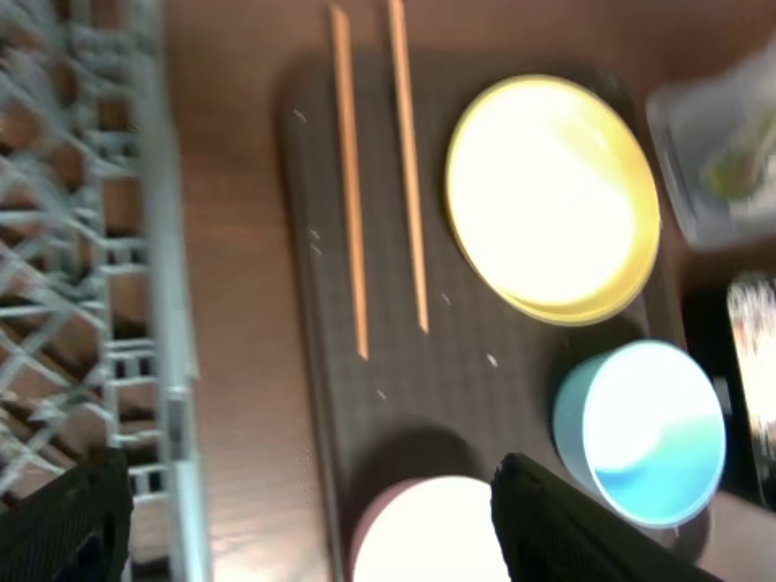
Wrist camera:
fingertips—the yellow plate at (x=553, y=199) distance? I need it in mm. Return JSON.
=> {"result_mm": 381}
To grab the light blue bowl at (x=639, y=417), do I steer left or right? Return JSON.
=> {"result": "right"}
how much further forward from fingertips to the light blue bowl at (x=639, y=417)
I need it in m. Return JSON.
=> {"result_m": 0.249}
